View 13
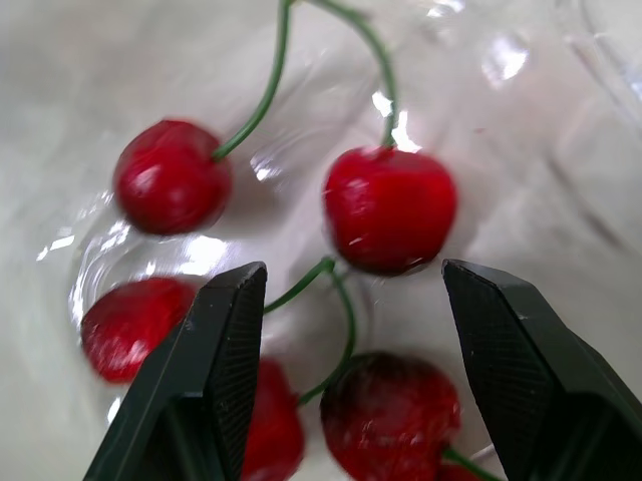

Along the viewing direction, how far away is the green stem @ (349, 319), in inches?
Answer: 4.2
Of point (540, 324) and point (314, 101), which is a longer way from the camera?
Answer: point (314, 101)
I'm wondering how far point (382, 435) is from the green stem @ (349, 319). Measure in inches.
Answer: 1.2
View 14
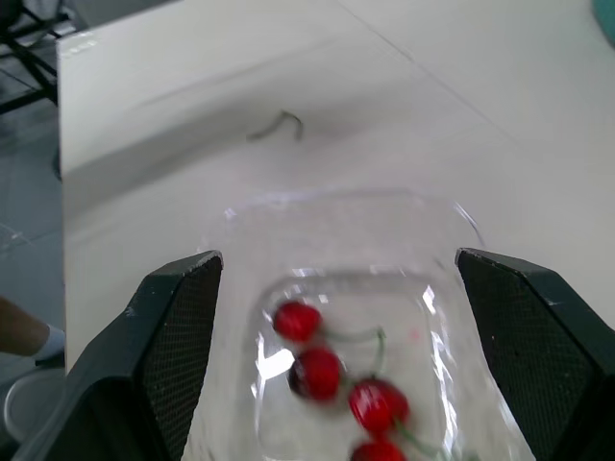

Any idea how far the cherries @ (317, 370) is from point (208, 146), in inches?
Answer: 10.0
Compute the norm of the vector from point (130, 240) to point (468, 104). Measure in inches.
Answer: 13.0
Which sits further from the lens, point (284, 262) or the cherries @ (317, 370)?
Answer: point (284, 262)
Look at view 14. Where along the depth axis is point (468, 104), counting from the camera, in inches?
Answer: 13.9
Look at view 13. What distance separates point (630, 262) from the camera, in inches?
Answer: 3.6
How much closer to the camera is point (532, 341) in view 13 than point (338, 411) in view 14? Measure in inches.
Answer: 5.8
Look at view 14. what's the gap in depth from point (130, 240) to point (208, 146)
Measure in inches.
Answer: 2.2
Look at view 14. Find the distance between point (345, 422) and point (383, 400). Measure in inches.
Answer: 1.3
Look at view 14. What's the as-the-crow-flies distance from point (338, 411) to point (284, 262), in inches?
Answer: 4.2
